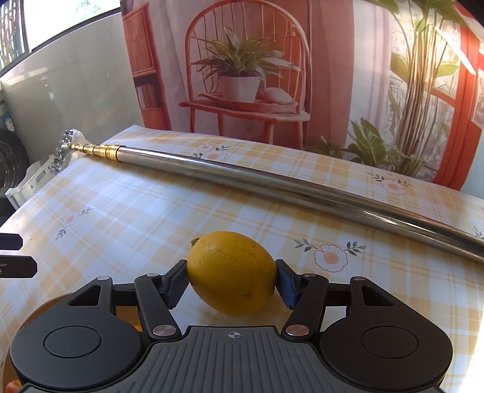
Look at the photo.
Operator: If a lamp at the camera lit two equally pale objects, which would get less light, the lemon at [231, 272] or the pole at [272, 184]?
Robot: The pole.
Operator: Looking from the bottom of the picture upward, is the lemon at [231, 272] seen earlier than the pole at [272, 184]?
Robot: Yes.
